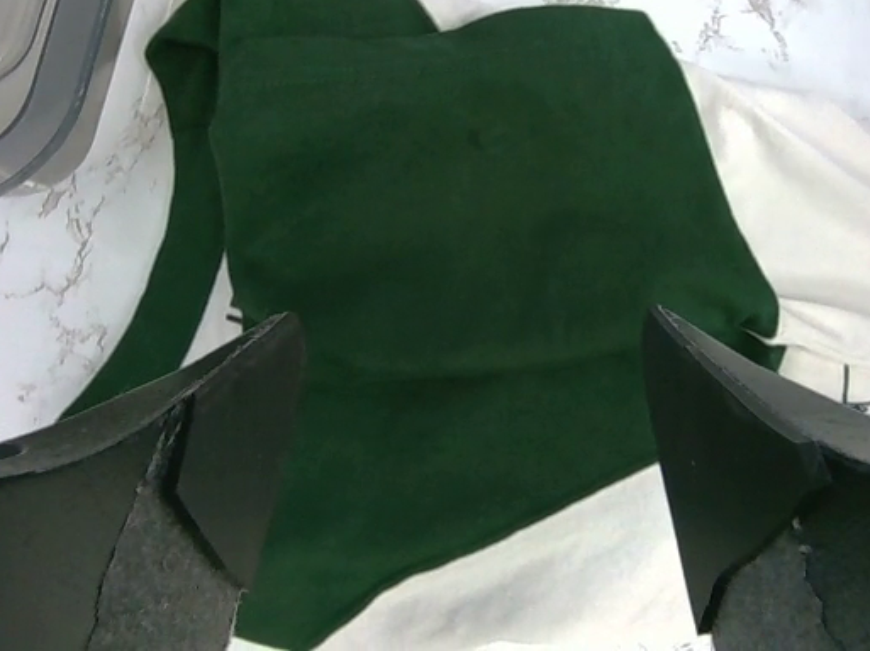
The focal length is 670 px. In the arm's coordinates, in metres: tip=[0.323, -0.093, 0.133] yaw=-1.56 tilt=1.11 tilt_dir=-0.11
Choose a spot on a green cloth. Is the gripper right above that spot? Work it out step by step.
Green cloth: at (472, 202)
Going straight down, the gripper lands at: (406, 354)
Error right in the image ≈ 0.024 m
Error up in the image ≈ 0.059 m
Image right, in the arm's axes = (cos(yaw), sin(yaw)) = (cos(-1.56), sin(-1.56)) = (0.011, -1.000)
Image up, in the arm's axes = (-sin(yaw), cos(yaw)) = (1.000, 0.011)
Move = error right × image right + error up × image up = 0.024 × (0.011, -1.000) + 0.059 × (1.000, 0.011) = (0.059, -0.023) m
New position = tip + move = (0.323, -0.093) + (0.059, -0.023) = (0.382, -0.116) m
Length of the move = √(0.059² + (-0.023)²) = 0.063 m
Lined up (within 0.02 m)? 0.063 ≥ 0.02, so no
